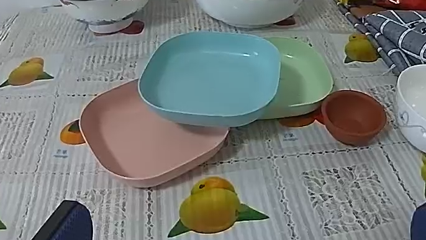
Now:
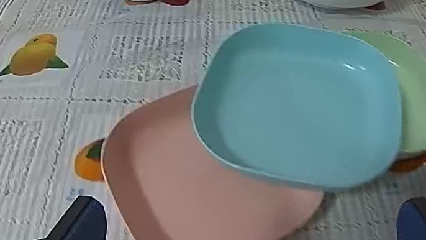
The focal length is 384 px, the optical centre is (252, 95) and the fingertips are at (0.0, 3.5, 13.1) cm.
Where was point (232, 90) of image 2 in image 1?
[167, 76]
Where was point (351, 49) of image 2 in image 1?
[249, 43]
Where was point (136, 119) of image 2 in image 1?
[103, 99]
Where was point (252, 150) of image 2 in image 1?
[178, 104]
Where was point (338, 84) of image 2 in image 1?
[238, 66]
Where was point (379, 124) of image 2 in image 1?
[266, 86]
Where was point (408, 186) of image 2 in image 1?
[301, 135]
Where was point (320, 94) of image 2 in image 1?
[227, 74]
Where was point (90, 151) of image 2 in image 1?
[72, 126]
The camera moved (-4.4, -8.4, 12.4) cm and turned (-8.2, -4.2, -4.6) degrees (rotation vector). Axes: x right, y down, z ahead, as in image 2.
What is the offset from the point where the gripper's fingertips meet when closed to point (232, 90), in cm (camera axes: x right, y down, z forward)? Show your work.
Match in image 1: (167, 76)
Lens distortion: small
Without the rotation = (167, 76) rotated by (8.2, 4.2, 4.6) degrees = (199, 15)
Parallax in y = 15 − 90 = -75 px
Pixels from centre = 15 − 95 = -80 px
Depth = (focal length × move down − pixels from centre × move ahead) / parallax = (384 × (-8.4) − (-80) × 12.4) / (-75) = (-3225.6 − (-992)) / (-75) = -2233.6 / (-75) = 29.8 cm
Right of the camera = (x − centre x) × depth / focal length = (232 − 252) × 29.8 / 384 = -1.6 cm
Down from the camera = (y − centre y) × depth / focal length = (90 − 95) × 29.8 / 384 = -0.4 cm
From the fingertips = (right, down, depth) − fingertips = (-1.6, -0.4, 29.8) − (0.0, 3.5, 13.1) = (-1.6, -3.9, 16.7) cm
Would the fingertips close on that exact spot? no
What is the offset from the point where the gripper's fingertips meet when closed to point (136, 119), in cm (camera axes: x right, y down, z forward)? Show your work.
Match in image 1: (103, 99)
Lens distortion: small
Without the rotation = (103, 99) rotated by (8.2, 4.2, 4.6) degrees = (135, 34)
Parallax in y = 34 − 119 = -85 px
Pixels from centre = 34 − 95 = -61 px
Depth = (focal length × move down − pixels from centre × move ahead) / parallax = (384 × (-8.4) − (-61) × 12.4) / (-85) = (-3225.6 − (-756.4)) / (-85) = -2469.2 / (-85) = 29.0 cm
Right of the camera ≈ -9.1 cm
Down from the camera ≈ 1.8 cm
From the fingertips = (right, down, depth) − fingertips = (-9.1, 1.8, 29.0) − (0.0, 3.5, 13.1) = (-9.1, -1.7, 15.9) cm
Would the fingertips close on that exact spot? no
